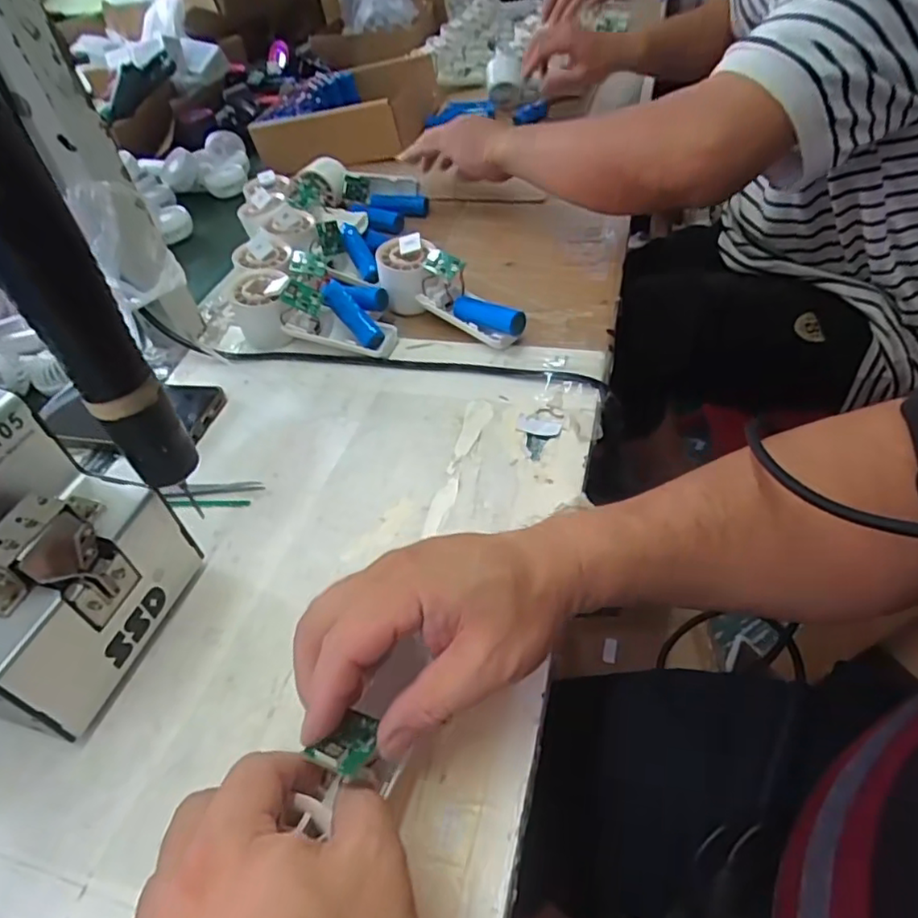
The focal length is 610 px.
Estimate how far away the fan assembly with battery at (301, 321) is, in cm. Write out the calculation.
Opposite edges: (231, 287), (388, 356)
Actual span ≈ 15.9 cm
Apparent span = sqrt((388 - 231)^2 + (356 - 287)^2) = 171 px
Depth = focal length * actual span / apparent span = 610 * 15.9 / 171 = 56.7 cm
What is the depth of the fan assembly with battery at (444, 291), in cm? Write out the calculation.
Opposite edges: (375, 252), (516, 340)
Actual span ≈ 15.2 cm
Apparent span = sqrt((516 - 375)^2 + (340 - 252)^2) = 166 px
Depth = focal length * actual span / apparent span = 610 * 15.2 / 166 = 55.9 cm
